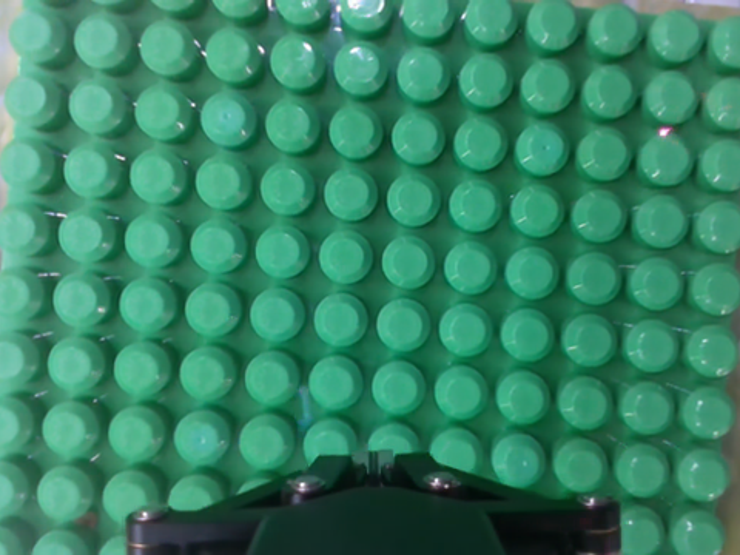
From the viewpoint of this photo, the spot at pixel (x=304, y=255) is 34.9 centimeters away.
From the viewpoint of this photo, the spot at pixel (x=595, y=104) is 35.1 centimeters away.
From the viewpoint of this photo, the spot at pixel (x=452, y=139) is 35.7 centimeters away.
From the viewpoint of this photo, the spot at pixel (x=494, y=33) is 34.9 centimeters away.
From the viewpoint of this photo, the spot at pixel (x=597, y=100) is 35.1 centimeters away.
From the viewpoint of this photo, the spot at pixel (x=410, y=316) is 34.7 centimeters away.
